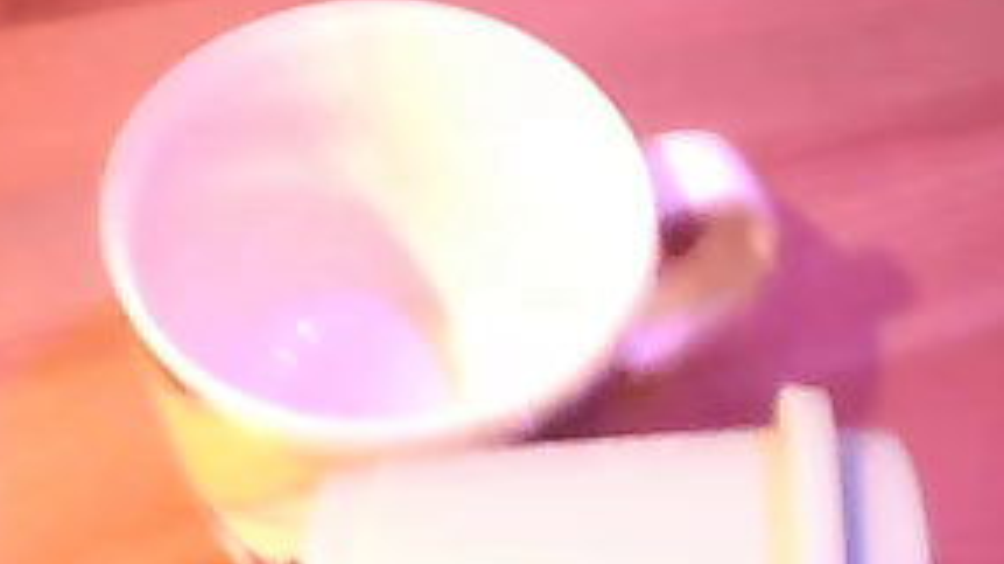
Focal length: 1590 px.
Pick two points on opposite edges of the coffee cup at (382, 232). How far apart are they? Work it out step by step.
Actual size ≈ 8.3 cm
Edge pixels: (148, 352), (619, 112)
Size in pixels = sqrt((619 - 148)^2 + (352 - 112)^2) = 529 px
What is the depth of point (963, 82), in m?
0.375
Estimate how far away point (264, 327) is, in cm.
29.7
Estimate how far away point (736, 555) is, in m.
0.107
